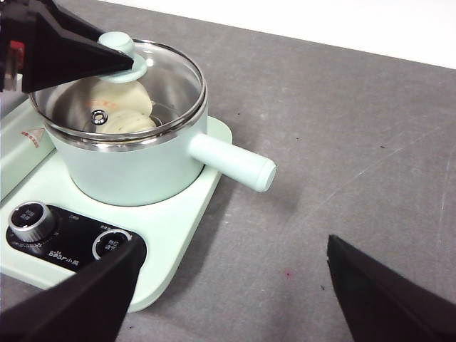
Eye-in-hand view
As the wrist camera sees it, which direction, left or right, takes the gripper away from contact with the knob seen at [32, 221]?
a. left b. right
b.
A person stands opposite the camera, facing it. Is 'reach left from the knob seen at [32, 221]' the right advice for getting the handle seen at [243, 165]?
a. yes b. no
a.
